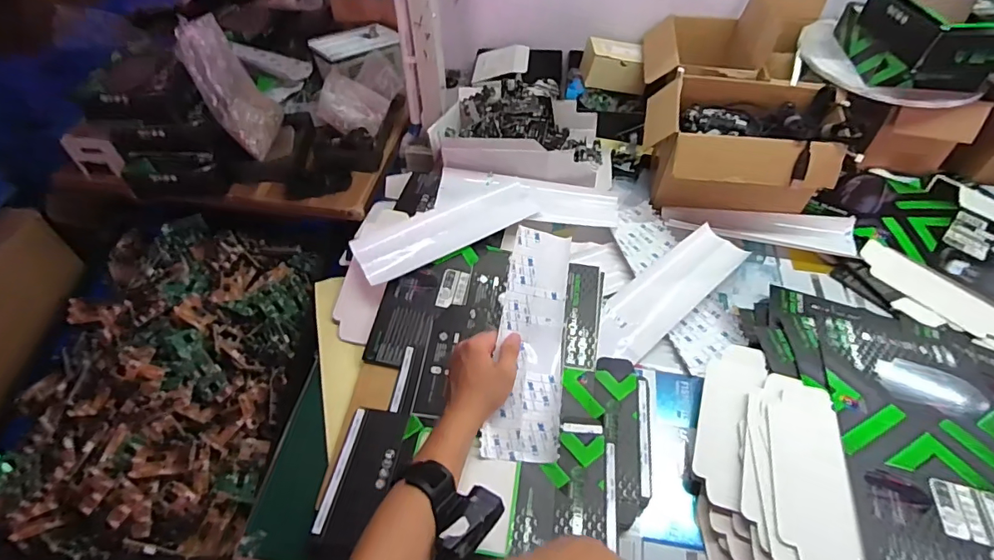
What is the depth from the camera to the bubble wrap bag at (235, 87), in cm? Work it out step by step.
Opposite edges: (179, 21), (272, 145)
True span across the view ≈ 26.7 cm
Span in pixels = √((272 - 179)² + (145 - 21)²) = 155 px
Focal length ≈ 500 px
Distance from the camera = focal length × true span / span in pixels = 500 × 26.7 / 155 = 86.1 cm
